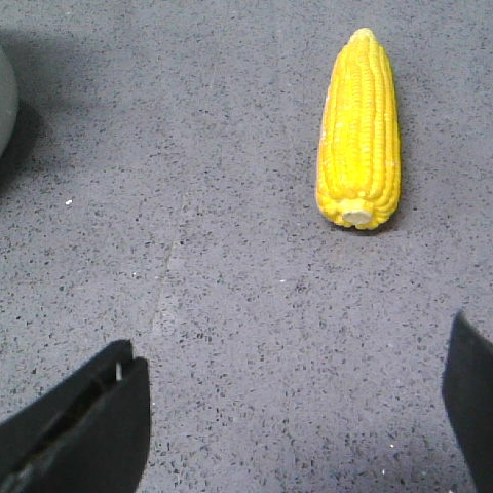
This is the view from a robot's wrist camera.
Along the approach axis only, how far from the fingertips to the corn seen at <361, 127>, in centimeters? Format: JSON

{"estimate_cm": 21.7}

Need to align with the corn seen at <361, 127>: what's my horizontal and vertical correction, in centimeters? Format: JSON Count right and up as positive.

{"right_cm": 4.3, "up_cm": 2.3}

